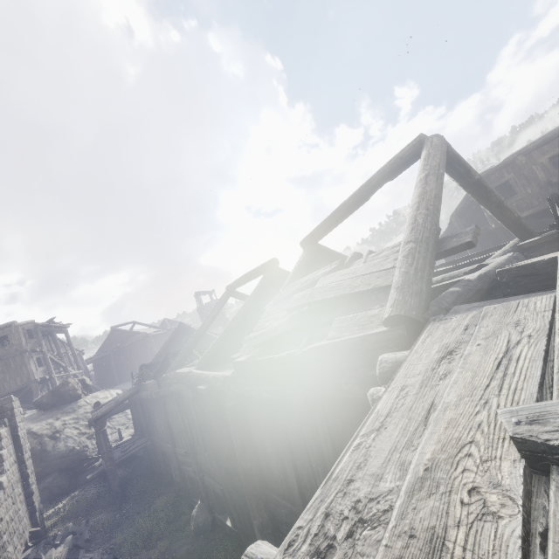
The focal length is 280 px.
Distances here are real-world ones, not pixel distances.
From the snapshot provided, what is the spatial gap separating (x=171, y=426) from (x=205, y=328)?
14.7ft

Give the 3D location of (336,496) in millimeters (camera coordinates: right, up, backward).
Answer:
(305, -1159, -1492)

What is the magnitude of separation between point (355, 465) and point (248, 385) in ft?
14.6

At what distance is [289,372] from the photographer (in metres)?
4.78

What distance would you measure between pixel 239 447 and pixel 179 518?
7114 mm

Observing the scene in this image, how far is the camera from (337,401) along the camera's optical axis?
397cm

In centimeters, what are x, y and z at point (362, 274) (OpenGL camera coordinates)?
(144, 8, -486)

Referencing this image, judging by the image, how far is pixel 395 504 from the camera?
126 centimetres

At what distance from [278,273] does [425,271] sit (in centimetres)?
857

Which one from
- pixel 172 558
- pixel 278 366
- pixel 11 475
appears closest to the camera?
pixel 278 366

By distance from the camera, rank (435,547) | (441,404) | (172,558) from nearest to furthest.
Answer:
(435,547) < (441,404) < (172,558)

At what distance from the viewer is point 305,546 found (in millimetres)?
1324

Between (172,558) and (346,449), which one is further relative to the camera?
(172,558)

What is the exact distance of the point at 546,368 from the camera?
5.01 ft

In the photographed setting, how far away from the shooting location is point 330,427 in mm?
4258

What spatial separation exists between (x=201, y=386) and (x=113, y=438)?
772 inches

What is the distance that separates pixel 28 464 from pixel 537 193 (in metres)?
28.2

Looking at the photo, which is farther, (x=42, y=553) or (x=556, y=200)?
(x=42, y=553)

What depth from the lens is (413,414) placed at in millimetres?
1748

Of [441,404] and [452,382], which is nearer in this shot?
[441,404]

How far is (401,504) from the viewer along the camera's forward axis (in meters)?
1.25

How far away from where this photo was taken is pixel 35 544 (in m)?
10.6

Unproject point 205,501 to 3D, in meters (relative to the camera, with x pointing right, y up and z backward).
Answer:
(-2.49, -7.51, -9.44)
